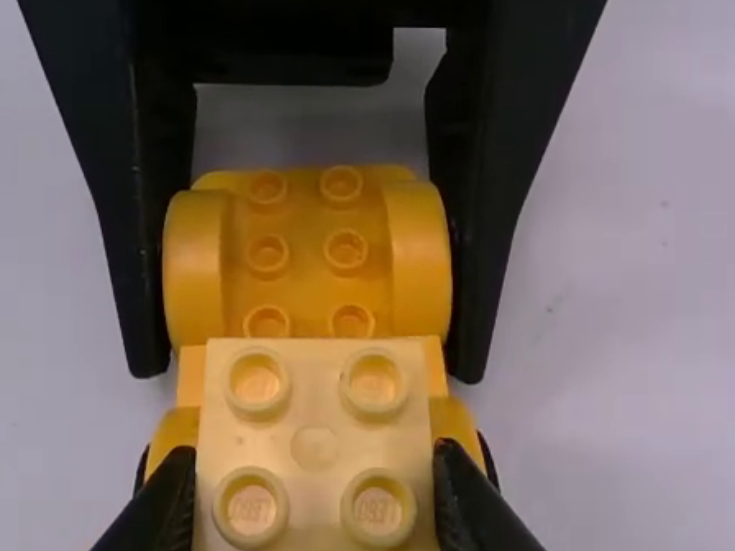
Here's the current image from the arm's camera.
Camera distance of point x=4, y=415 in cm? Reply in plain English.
Depth: 13.5 centimeters.
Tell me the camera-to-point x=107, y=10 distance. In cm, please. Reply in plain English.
10.0 centimeters, roughly.
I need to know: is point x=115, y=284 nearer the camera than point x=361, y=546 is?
No
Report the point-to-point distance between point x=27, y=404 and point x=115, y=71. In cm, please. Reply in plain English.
Roughly 7.8 centimeters in a straight line.
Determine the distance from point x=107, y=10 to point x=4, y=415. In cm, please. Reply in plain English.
About 9.0 centimeters, straight-line.
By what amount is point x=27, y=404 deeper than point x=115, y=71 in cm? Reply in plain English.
Approximately 3.3 centimeters.
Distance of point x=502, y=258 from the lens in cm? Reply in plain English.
Point x=502, y=258 sits about 12.3 centimeters away.
